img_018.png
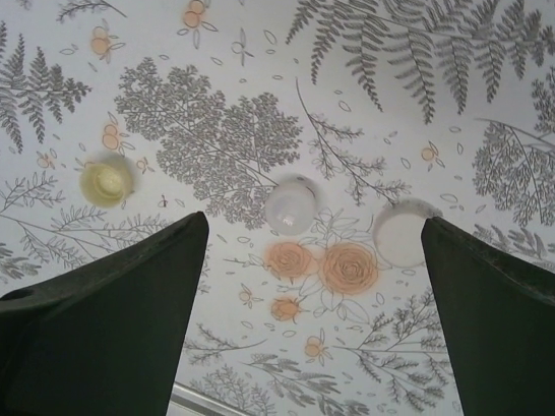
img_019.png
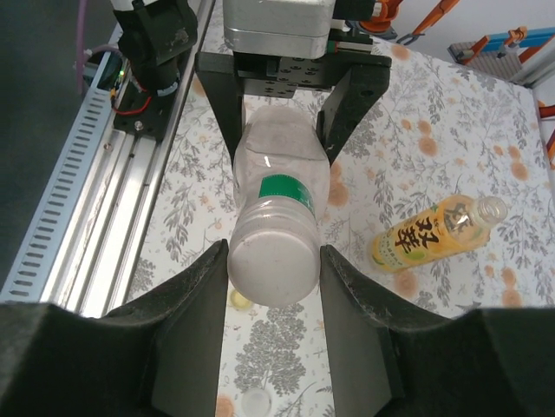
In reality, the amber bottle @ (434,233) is 5.8 centimetres wide.
